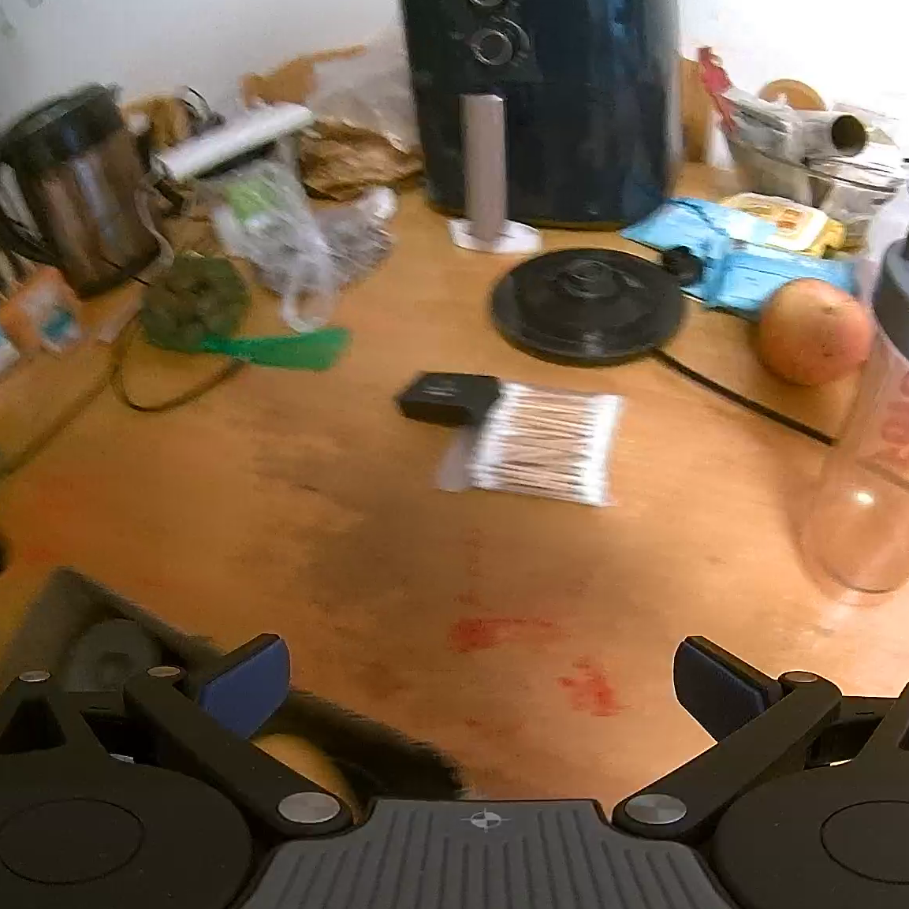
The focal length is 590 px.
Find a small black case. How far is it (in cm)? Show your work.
Location: (450, 396)
Opposite edges: (445, 427), (450, 372)
Size in the image = √((450 - 445)² + (427 - 372)²) = 55 px
Physical size ≈ 3.4 cm
Depth = focal length · physical size / size in the image = 590 · 3.4 / 55 = 36.5 cm
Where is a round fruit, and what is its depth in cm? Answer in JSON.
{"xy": [814, 329], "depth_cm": 32.6}
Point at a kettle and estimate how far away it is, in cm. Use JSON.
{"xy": [85, 191], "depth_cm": 43.5}
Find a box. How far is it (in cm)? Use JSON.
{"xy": [56, 584], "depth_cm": 21.9}
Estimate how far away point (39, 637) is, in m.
0.216
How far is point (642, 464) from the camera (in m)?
0.322
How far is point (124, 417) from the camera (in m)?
0.377
